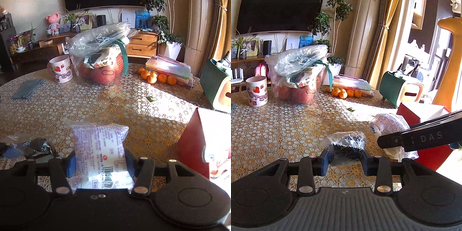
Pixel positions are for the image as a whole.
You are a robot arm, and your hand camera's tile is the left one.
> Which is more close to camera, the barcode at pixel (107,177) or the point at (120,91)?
the barcode at pixel (107,177)
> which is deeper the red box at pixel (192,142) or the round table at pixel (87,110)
the round table
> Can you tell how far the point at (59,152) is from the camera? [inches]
about 10.8 inches
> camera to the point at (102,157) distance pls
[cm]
about 11.6 centimeters
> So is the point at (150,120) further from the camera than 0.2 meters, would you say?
yes
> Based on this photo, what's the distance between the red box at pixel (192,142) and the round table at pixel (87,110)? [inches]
about 11.1 inches
